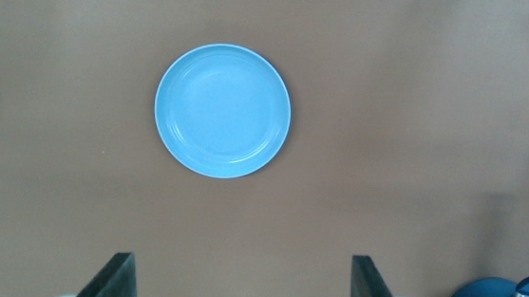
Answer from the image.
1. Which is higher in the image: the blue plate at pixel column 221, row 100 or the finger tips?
the blue plate at pixel column 221, row 100
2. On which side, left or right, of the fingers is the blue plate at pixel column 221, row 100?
left
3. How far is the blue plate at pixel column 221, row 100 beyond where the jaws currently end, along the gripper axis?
400 millimeters
